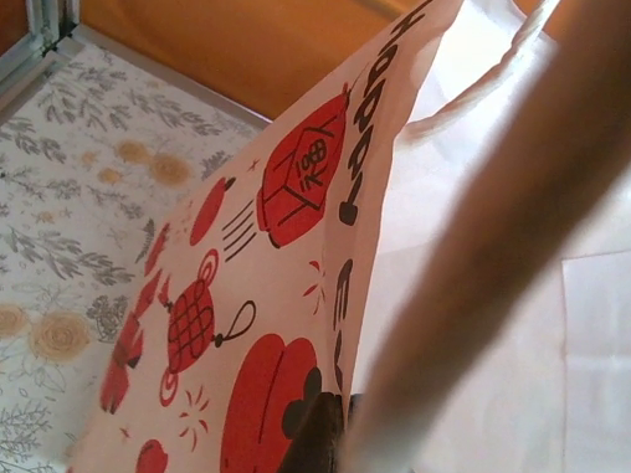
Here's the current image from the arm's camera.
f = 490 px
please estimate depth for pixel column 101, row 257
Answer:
Approx. 43.3 centimeters
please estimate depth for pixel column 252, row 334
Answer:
Approx. 10.5 centimeters
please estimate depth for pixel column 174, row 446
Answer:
Approx. 11.5 centimeters
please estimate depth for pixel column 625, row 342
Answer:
Approx. 18.1 centimeters
